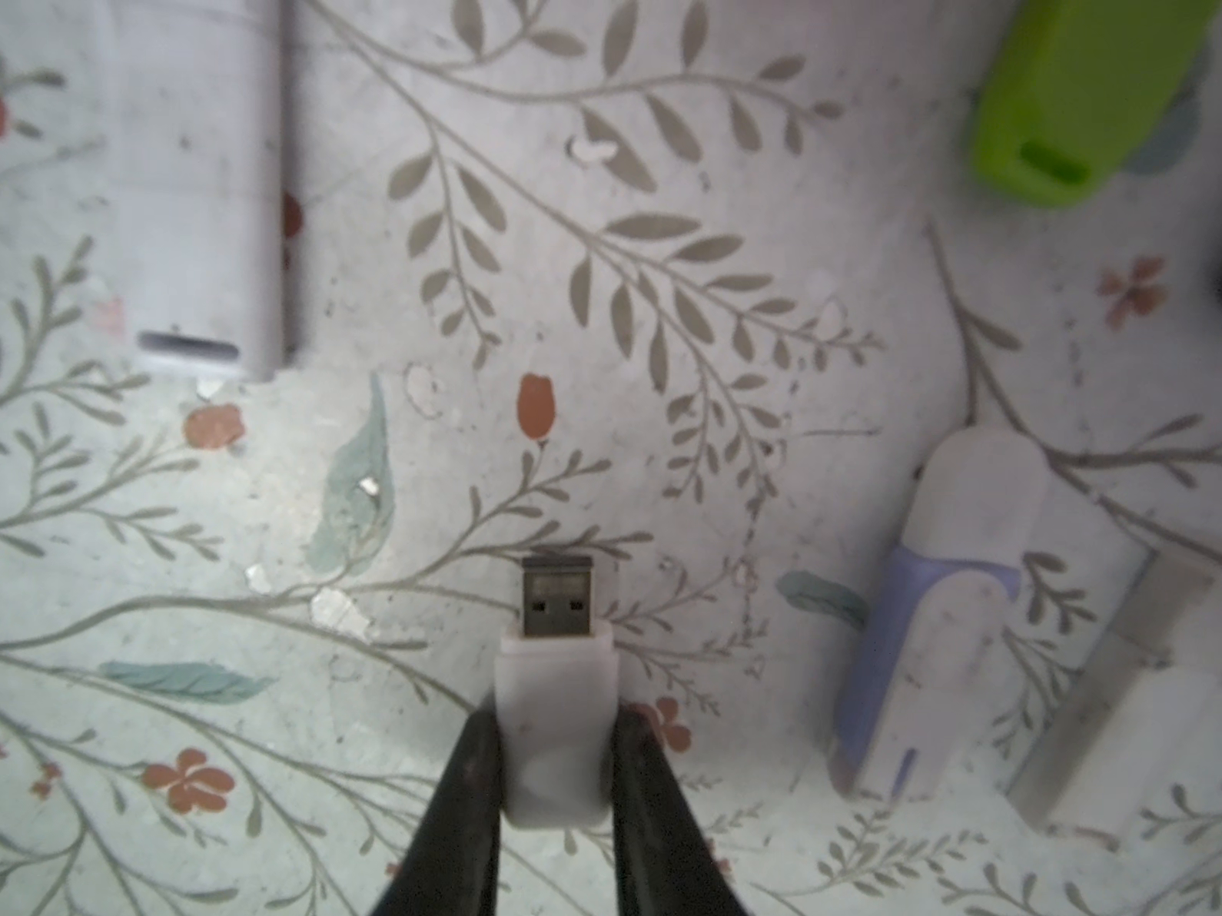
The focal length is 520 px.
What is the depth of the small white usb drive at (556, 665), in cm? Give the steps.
Real size ≈ 4.9 cm
Edge pixels: (556, 556), (556, 827)
Size in pixels = 827 - 556 = 271 px
Depth = focal length × real size / size in pixels = 520 × 4.9 / 271 = 9.4 cm
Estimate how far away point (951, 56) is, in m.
0.071
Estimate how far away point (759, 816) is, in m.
0.108
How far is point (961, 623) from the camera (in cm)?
8.4
